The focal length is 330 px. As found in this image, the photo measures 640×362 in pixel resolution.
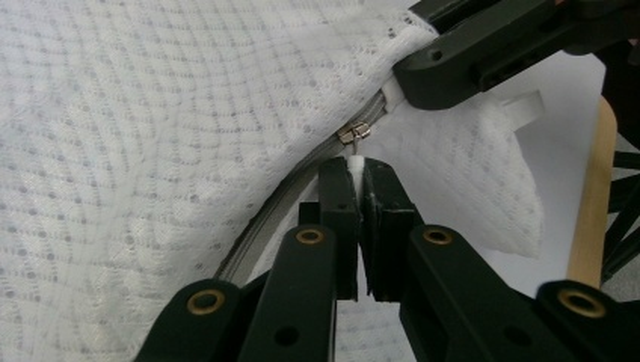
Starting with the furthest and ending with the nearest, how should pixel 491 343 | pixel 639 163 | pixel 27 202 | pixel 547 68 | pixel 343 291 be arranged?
pixel 639 163, pixel 547 68, pixel 27 202, pixel 343 291, pixel 491 343

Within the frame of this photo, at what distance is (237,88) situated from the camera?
12.7cm

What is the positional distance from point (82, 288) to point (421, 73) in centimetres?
12.0

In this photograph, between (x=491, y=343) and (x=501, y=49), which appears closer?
(x=491, y=343)

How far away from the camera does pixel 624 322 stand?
51 mm

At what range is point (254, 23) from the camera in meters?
0.147

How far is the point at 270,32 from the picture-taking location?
0.482ft

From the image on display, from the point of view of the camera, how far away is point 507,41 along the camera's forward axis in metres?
0.088

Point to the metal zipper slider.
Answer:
(352, 134)

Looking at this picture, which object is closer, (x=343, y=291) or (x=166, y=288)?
(x=343, y=291)

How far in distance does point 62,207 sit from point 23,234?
0.012 m

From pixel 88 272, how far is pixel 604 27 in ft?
0.542

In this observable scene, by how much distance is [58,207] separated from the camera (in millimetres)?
105

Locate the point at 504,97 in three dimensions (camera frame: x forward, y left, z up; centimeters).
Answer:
(18.9, -10.7, 4.9)

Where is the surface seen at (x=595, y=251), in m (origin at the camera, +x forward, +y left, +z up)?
(0.205, -0.174, -0.044)

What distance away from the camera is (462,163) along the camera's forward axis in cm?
11.2

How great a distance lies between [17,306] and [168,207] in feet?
0.159

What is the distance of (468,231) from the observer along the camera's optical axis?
0.115m
